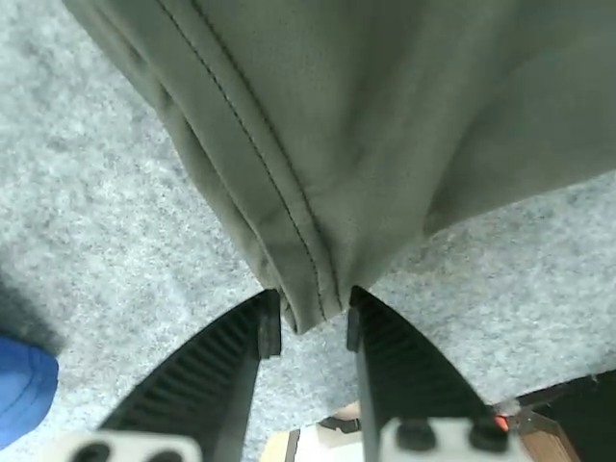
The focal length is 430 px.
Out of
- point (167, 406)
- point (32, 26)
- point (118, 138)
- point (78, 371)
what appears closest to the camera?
point (167, 406)

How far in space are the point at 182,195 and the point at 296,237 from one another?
0.042m

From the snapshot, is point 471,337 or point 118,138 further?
point 471,337

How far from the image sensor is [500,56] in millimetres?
117

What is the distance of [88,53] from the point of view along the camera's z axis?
11.7cm

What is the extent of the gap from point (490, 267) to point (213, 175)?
0.119 metres

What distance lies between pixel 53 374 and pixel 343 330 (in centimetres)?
12.0

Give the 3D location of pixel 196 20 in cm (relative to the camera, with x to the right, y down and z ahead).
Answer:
(-2.6, -5.1, 10.5)

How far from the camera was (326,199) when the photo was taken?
0.135 m

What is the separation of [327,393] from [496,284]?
0.305ft

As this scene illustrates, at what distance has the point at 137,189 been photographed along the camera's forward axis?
0.143 m

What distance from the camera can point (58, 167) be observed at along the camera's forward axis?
13.6cm

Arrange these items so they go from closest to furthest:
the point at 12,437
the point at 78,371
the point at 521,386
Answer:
the point at 12,437 < the point at 78,371 < the point at 521,386

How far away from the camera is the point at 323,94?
0.117 metres

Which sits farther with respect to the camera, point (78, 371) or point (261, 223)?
point (78, 371)

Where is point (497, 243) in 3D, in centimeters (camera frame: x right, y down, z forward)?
(7.5, 0.4, 17.2)

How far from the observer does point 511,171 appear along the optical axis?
135 millimetres

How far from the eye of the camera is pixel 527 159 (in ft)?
0.436

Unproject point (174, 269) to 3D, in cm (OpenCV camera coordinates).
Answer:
(-5.0, 1.4, 16.4)

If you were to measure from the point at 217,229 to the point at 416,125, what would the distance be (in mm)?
76

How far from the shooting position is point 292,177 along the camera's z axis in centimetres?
12.9

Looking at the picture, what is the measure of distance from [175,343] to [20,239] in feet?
0.237

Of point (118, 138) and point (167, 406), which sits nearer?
point (167, 406)
